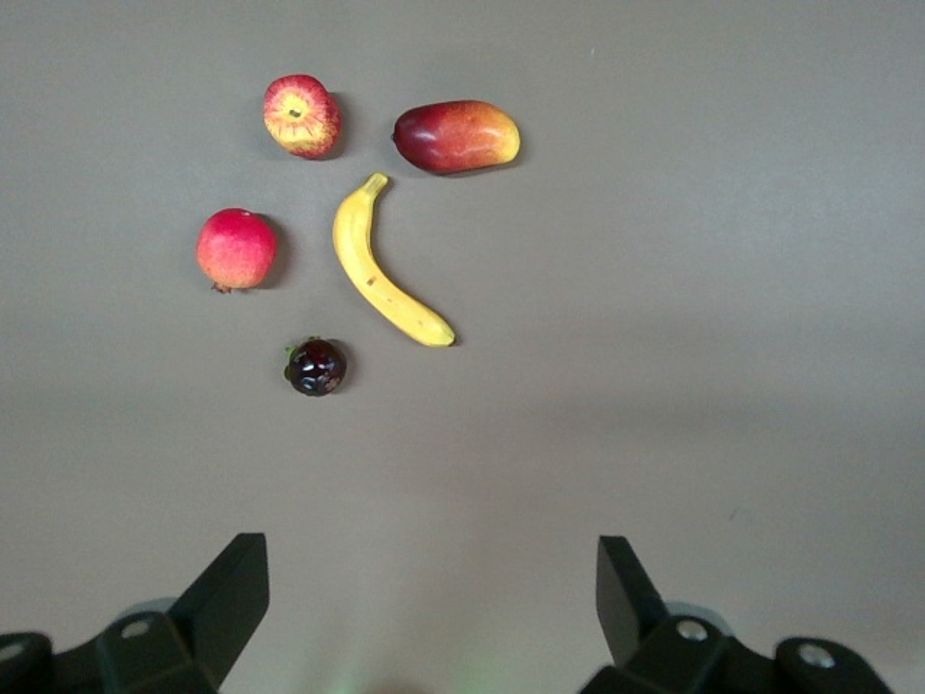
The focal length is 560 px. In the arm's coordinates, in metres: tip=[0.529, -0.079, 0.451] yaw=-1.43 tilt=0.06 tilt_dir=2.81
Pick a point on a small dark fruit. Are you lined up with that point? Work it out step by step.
Small dark fruit: at (315, 367)
Going straight down, the gripper lands at: (469, 350)
Gap right in the picture ≈ -0.158 m
Gap up in the picture ≈ -0.009 m
Picture right, in the arm's axes = (cos(yaw), sin(yaw)) = (cos(-1.43), sin(-1.43)) = (0.140, -0.990)
Picture up, in the arm's axes = (-sin(yaw), cos(yaw)) = (0.990, 0.140)
Move = gap right × picture right + gap up × picture up = -0.158 × (0.140, -0.990) + (-0.009) × (0.990, 0.140) = (-0.031, 0.155) m
Goal = tip + move = (0.529, -0.079) + (-0.031, 0.155) = (0.498, 0.076) m
Length of the move = √((-0.031)² + 0.155²) = 0.158 m
Lined up (within 0.02 m)? 0.158 ≥ 0.02, so no
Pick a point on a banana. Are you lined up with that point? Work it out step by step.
Banana: at (402, 310)
Going straight down, the gripper lands at: (469, 350)
Gap right in the picture ≈ -0.067 m
Gap up in the picture ≈ 0.048 m
Picture right, in the arm's axes = (cos(yaw), sin(yaw)) = (cos(-1.43), sin(-1.43)) = (0.140, -0.990)
Picture up, in the arm's axes = (-sin(yaw), cos(yaw)) = (0.990, 0.140)
Move = gap right × picture right + gap up × picture up = -0.067 × (0.140, -0.990) + 0.048 × (0.990, 0.140) = (0.038, 0.073) m
Goal = tip + move = (0.529, -0.079) + (0.038, 0.073) = (0.567, -0.006) m
Length of the move = √(0.038² + 0.073²) = 0.082 m
Lined up (within 0.02 m)? 0.082 ≥ 0.02, so no
